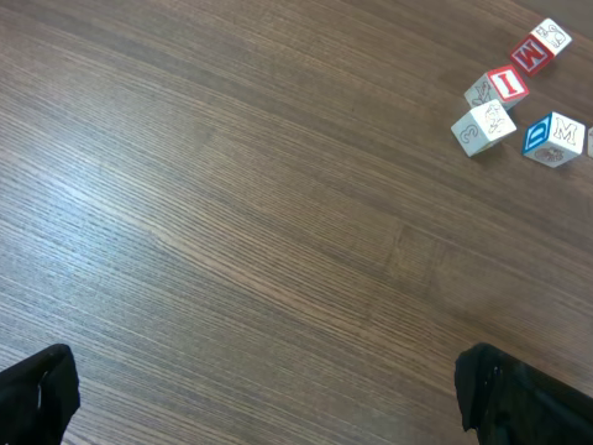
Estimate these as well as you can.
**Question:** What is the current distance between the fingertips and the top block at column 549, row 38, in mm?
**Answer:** About 410 millimetres.

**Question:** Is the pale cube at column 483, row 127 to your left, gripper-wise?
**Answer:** Nope.

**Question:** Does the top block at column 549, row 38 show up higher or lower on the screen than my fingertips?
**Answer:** Higher.

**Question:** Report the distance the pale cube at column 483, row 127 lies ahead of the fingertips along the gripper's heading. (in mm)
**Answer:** About 246 millimetres.

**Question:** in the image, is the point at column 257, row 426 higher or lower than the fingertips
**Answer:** Lower.

